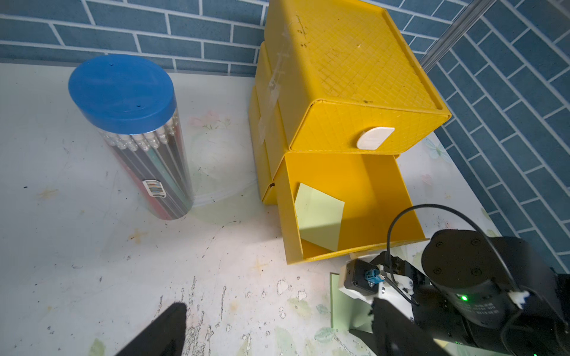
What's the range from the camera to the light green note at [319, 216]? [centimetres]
In this image, the depth of the light green note at [319, 216] is roughly 29.7 centimetres.
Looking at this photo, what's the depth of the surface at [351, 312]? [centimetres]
The camera is separated from the surface at [351, 312] by 33.4 centimetres.
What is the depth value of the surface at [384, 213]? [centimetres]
The camera is separated from the surface at [384, 213] by 33.7 centimetres.
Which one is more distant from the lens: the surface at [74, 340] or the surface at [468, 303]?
Between the surface at [74, 340] and the surface at [468, 303], the greater distance from the camera belongs to the surface at [74, 340].
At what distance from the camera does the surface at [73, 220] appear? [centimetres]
The z-distance from the camera to the surface at [73, 220] is 27.7 centimetres.
